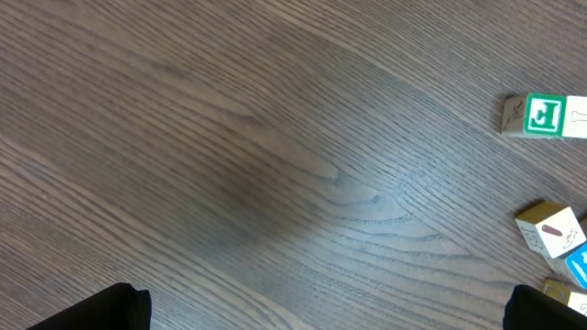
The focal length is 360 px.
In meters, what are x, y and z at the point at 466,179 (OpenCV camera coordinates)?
(0.145, 0.012, 0.290)

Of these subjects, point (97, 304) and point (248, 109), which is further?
point (248, 109)

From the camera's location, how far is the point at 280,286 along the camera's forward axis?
0.978ft

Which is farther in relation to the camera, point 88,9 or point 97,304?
point 88,9

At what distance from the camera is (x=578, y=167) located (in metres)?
0.286

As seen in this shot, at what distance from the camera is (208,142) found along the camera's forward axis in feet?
0.978

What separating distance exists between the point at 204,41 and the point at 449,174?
0.229m

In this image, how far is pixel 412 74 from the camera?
291mm

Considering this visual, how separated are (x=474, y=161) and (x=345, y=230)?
0.401ft

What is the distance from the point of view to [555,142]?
0.940 ft

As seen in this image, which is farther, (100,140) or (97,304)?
(100,140)

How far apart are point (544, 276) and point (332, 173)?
0.668 ft

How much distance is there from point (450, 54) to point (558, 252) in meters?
0.177

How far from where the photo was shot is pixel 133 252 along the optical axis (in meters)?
0.302

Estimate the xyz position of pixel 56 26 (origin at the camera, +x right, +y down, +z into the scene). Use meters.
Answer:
(-0.190, -0.111, 0.301)

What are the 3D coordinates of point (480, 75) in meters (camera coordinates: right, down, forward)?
(0.155, -0.074, 0.289)

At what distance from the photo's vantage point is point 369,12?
292 millimetres

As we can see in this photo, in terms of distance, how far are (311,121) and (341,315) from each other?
165mm

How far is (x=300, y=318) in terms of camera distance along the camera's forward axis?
0.298 meters

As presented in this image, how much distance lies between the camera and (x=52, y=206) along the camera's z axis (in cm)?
30.4

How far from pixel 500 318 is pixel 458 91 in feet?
0.648
